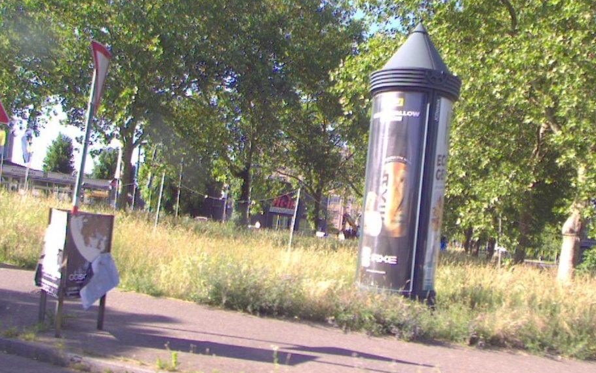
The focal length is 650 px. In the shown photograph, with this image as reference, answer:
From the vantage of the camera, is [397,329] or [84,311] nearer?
[84,311]

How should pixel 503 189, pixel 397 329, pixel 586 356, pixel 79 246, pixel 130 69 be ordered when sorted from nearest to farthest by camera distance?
pixel 79 246, pixel 397 329, pixel 586 356, pixel 503 189, pixel 130 69

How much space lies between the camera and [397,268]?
451 inches

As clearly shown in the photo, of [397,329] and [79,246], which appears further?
[397,329]

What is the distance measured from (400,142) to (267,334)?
4.74 meters

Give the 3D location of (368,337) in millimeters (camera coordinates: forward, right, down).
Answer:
(9272, 1033, 2118)

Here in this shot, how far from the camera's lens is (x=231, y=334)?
26.5 feet

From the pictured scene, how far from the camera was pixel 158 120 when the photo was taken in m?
27.6

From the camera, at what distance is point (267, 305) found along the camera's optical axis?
947 centimetres

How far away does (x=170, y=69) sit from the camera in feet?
95.1

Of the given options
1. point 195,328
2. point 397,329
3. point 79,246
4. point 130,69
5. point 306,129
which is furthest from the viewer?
point 306,129

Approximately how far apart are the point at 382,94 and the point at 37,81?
22482 mm

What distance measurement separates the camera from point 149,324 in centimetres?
805

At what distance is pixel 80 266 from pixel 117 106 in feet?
68.2

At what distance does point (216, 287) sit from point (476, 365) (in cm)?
391

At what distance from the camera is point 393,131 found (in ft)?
38.3

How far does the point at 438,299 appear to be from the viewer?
1278cm

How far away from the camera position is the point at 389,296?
10.6 m

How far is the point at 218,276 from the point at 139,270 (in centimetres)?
144

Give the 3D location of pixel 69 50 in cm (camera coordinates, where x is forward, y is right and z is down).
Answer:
(3332, -1142, -652)

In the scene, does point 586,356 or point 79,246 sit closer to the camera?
point 79,246

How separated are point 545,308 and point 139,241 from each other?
7.61 meters

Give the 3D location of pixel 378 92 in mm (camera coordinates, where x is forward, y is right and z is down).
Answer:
(12062, 1501, -1668)
